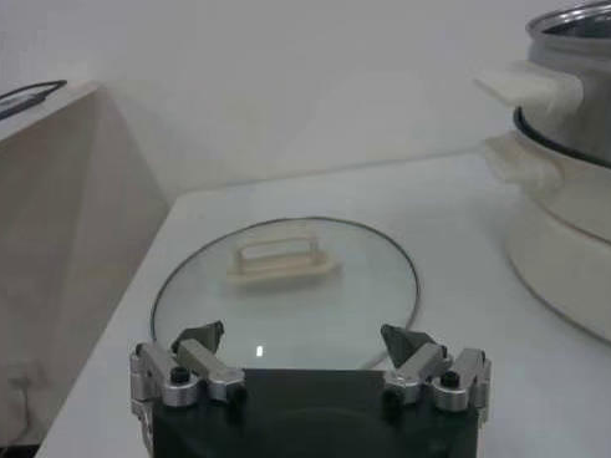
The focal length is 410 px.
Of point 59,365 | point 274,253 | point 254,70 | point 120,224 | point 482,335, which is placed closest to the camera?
point 482,335

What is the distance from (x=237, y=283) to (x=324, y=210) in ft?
0.571

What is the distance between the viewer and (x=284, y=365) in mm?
352

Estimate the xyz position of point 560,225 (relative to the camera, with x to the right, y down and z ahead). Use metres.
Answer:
(0.197, -0.002, 0.323)

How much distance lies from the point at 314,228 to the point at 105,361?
0.916 ft

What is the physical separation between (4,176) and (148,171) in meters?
0.254

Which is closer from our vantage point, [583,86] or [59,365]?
[583,86]

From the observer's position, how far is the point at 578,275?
31.7cm

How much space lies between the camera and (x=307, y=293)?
0.425 m

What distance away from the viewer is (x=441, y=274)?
42.3 cm

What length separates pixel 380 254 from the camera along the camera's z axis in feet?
1.518

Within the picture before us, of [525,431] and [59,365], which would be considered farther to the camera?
[59,365]

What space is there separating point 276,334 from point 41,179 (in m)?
0.552

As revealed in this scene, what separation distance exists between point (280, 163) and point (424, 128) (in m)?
0.232

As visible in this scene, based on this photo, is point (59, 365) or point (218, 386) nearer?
point (218, 386)

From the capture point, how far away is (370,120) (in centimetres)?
63.6

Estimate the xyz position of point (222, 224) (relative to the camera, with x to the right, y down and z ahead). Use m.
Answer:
(-0.118, -0.006, 0.574)

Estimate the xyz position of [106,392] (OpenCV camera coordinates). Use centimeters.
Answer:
(-17.7, 14.5, 35.2)

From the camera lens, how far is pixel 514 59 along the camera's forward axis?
0.592 metres

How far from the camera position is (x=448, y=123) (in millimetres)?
638

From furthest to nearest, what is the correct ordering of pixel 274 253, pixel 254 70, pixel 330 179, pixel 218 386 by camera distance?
pixel 330 179 → pixel 254 70 → pixel 274 253 → pixel 218 386

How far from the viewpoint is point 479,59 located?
0.594 metres

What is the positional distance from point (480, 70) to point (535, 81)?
0.359 metres
